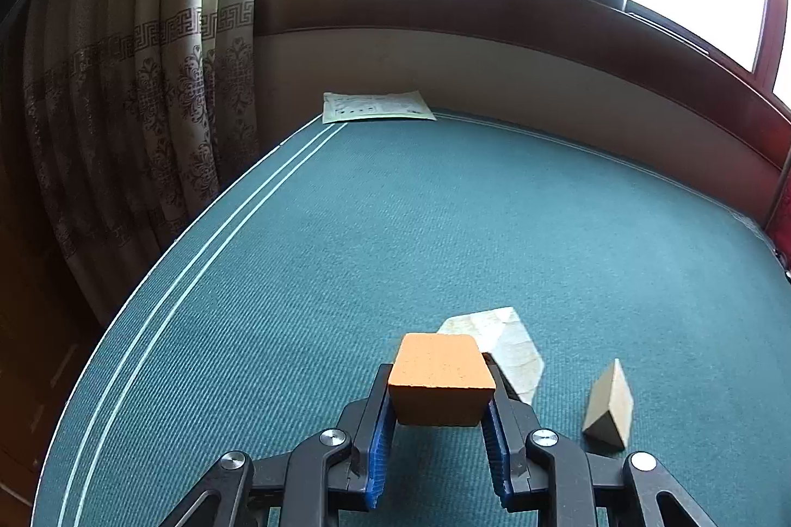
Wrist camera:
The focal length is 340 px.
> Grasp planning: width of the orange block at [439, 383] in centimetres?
3.0 cm
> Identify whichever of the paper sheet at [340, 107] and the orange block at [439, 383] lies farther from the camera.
The paper sheet
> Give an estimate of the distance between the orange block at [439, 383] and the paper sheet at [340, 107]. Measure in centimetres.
41.8 cm
